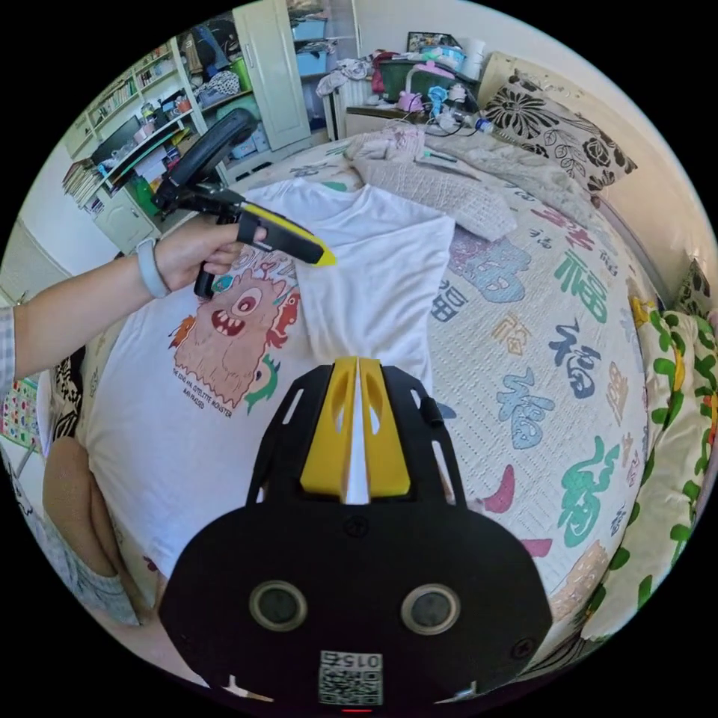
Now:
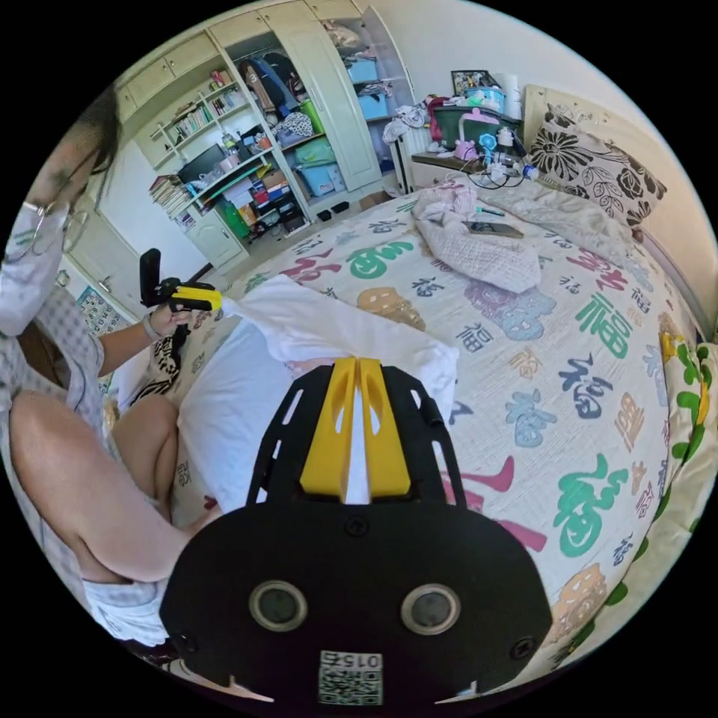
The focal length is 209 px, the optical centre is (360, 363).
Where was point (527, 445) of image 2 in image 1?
[527, 445]
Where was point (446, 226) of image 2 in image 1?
[393, 159]
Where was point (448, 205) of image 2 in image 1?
[391, 142]
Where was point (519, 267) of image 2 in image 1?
[493, 208]
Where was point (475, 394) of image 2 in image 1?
[457, 385]
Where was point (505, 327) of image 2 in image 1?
[480, 286]
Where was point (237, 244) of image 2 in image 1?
[148, 223]
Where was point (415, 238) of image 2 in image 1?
[349, 179]
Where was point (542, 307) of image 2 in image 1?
[517, 262]
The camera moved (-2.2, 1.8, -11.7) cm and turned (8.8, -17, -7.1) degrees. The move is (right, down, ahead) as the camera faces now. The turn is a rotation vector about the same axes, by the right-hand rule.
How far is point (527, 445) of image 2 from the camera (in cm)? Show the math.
In image 1: (527, 445)
Lens distortion: too large to triangulate
Depth by eye: about 20.9 cm
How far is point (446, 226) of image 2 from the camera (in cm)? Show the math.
In image 1: (393, 159)
Lens distortion: too large to triangulate
Depth by eye: about 41.0 cm
